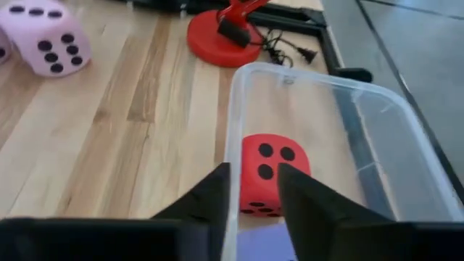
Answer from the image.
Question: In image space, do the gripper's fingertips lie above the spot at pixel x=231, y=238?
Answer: Yes.

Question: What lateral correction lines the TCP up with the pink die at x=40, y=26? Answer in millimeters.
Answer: I'd say 258mm left.

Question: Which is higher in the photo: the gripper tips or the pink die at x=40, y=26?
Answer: The pink die at x=40, y=26 is higher in the photo.

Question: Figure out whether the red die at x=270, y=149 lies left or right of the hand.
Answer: Right, no doubt.

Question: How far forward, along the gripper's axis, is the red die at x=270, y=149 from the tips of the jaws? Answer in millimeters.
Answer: 140mm from the fingertips.

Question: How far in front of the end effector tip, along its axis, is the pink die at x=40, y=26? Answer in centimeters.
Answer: 23.3cm more.

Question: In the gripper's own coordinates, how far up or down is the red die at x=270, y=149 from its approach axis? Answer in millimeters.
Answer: It's 54mm down in the gripper's frame.

